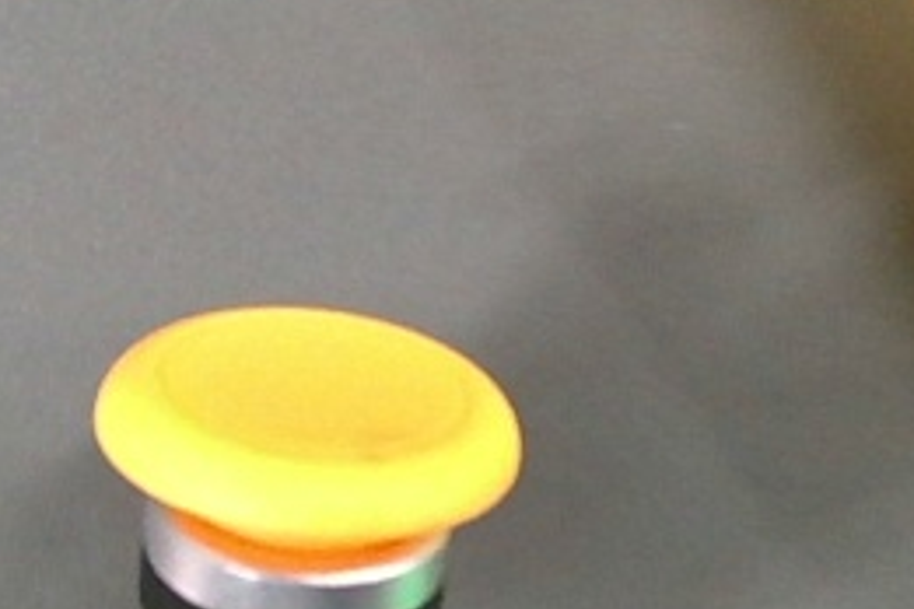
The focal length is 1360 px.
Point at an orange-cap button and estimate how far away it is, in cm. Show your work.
Pixel: (316, 432)
Opposite edges: (99, 389), (514, 472)
Span in pixels = √((514 − 99)² + (472 − 389)²) = 423 px
Actual span ≈ 3.9 cm
Distance from the camera = focal length × actual span ÷ span in pixels = 1360 × 3.9 ÷ 423 = 12.5 cm
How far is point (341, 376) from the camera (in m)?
0.133
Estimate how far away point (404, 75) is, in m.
0.200
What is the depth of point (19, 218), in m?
0.204
